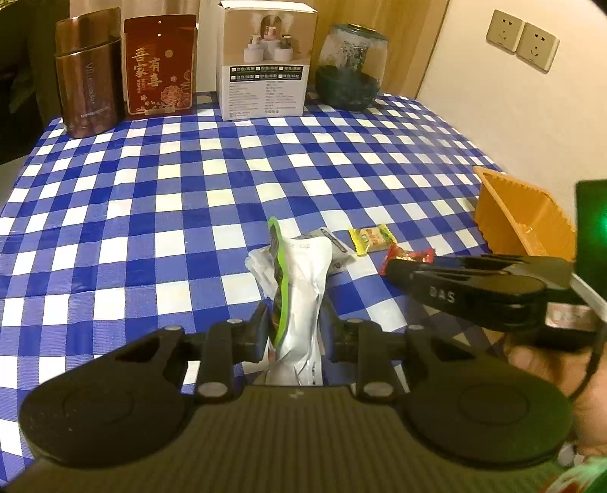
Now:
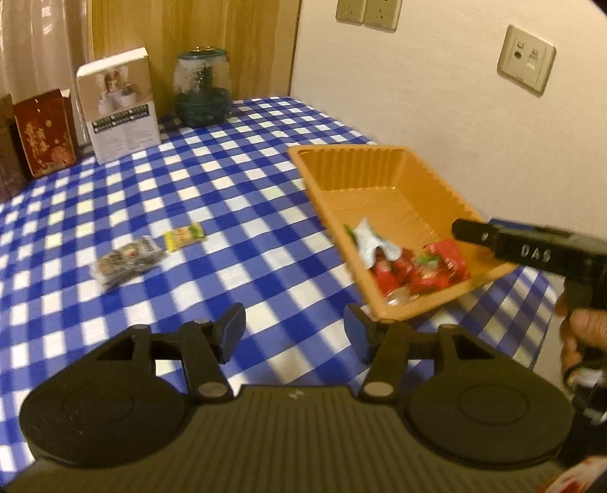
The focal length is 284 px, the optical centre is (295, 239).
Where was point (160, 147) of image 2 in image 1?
[303, 119]
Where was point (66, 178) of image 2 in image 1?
[178, 127]
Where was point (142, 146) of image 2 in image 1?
[281, 112]
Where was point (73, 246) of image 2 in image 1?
[203, 218]
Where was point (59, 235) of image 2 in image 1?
[178, 197]
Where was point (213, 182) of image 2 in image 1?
[381, 178]
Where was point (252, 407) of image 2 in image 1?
on the gripper
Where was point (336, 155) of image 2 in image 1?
[505, 186]
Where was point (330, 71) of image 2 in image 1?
[470, 89]
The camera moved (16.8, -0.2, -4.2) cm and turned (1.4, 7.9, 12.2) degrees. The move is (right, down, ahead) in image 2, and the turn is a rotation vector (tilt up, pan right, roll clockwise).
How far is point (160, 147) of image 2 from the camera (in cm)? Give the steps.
Match in image 1: (303, 119)
Lens distortion: too large to triangulate
Depth: about 47.4 cm
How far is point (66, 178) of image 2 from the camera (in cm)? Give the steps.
Match in image 1: (178, 127)
Lens distortion: too large to triangulate
Depth: about 38.7 cm
